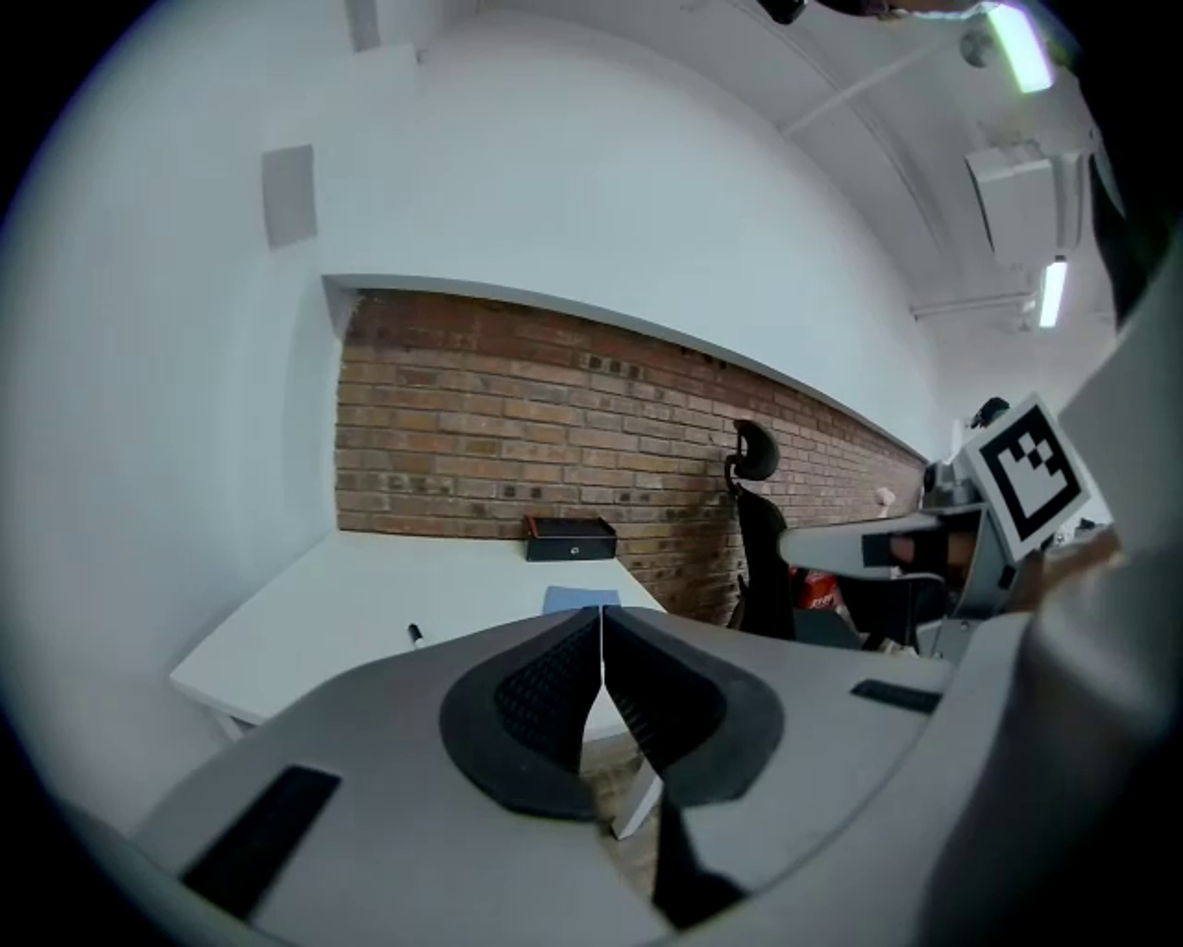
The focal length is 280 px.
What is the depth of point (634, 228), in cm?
65.4
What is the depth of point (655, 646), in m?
0.07
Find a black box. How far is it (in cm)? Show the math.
Pixel: (568, 539)
Edge pixels: (525, 539), (616, 539)
Apparent size = 616 - 525 = 91 px
Actual size ≈ 24.2 cm
Depth = focal length × actual size / apparent size = 280 × 24.2 / 91 = 74.5 cm
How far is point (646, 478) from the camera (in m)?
0.93
